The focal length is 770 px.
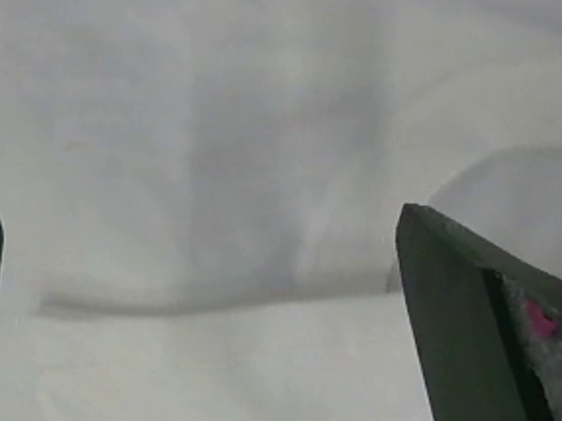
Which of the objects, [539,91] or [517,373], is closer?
[517,373]

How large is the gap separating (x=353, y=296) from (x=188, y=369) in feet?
0.19

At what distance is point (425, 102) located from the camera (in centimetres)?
24.5

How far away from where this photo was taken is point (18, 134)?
240 millimetres

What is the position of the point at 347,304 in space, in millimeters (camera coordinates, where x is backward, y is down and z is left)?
(-251, 29, -20)

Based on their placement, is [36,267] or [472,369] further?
[36,267]

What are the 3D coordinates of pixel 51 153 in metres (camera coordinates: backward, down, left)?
(-0.241, -0.018, 0.074)

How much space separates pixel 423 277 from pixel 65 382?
0.15 metres

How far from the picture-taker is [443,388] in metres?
0.13

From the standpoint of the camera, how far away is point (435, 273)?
0.437ft

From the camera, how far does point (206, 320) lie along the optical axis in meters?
0.25

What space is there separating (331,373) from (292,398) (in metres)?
0.01

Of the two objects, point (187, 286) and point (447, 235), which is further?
point (187, 286)

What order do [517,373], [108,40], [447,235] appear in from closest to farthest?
1. [517,373]
2. [447,235]
3. [108,40]

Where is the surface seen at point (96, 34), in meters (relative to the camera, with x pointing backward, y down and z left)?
(-0.238, -0.057, 0.059)

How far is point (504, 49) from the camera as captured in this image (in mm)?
242

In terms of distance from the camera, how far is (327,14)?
0.793 ft

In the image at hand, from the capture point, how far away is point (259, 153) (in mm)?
245

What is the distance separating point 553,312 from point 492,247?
0.03m

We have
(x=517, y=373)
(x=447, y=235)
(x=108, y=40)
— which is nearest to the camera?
(x=517, y=373)

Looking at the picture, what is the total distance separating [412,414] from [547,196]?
8.0 cm

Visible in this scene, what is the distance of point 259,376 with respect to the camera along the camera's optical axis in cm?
25.2

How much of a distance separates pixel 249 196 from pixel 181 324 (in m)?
0.05
